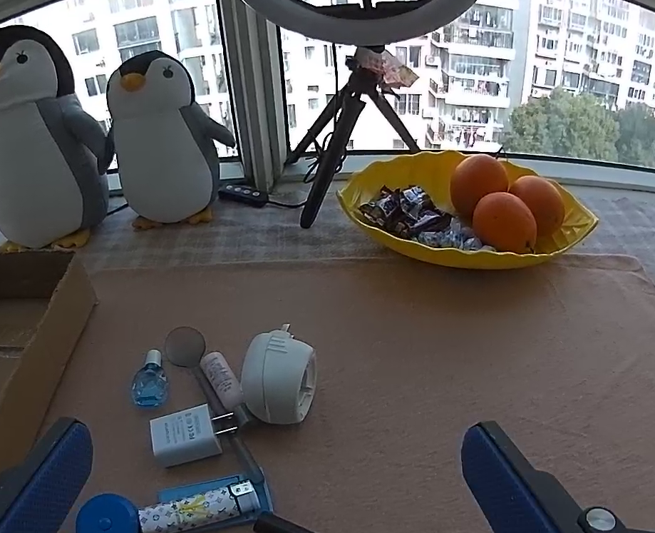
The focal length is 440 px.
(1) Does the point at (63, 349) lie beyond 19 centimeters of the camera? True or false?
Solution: True
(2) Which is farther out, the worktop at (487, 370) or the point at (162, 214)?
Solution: The point at (162, 214)
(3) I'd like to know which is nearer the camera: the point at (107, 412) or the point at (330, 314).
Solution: The point at (107, 412)
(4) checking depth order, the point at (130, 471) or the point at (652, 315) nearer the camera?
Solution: The point at (130, 471)
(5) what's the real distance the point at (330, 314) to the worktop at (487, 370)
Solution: Roughly 15.1 centimeters
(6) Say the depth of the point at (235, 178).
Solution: Roughly 58.8 centimeters
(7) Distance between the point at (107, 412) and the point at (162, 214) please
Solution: Roughly 27.0 centimeters
